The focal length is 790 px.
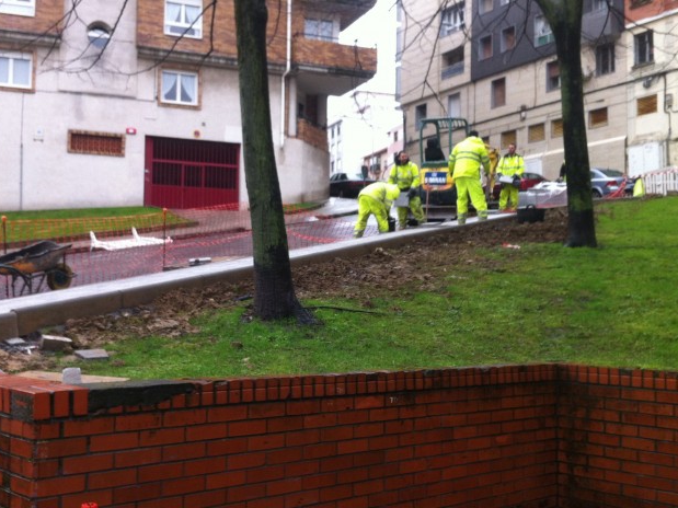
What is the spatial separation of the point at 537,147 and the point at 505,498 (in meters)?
40.0

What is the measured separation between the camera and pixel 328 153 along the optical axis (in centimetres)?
3513

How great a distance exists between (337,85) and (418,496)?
3178 cm

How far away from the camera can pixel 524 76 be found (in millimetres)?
43534

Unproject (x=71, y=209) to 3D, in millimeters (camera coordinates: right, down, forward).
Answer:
(-9406, -1561, 27494)

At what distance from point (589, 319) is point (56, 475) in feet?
19.0

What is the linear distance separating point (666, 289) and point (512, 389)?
435 cm

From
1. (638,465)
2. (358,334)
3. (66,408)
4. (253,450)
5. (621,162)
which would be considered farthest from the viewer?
(621,162)

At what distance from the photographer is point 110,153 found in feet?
94.3

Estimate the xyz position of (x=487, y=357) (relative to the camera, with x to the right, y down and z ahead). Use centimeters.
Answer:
(120, 84, 643)

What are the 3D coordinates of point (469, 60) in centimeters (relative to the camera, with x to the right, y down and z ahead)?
(778, -1156, 4746)

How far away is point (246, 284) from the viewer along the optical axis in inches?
353

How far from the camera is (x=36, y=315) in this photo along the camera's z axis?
21.7 feet

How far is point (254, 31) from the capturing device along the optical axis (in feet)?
24.7

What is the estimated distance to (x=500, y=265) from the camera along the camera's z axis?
10181 mm

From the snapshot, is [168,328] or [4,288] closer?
[168,328]

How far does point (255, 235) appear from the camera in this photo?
24.8 ft

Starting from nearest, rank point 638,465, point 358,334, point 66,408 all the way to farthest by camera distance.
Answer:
1. point 66,408
2. point 638,465
3. point 358,334

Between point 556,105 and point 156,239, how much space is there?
2799 cm

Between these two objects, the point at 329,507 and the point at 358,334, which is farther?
the point at 358,334

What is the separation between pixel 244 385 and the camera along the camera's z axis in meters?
3.69

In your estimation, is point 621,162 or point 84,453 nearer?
point 84,453

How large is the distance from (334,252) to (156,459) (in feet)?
24.5
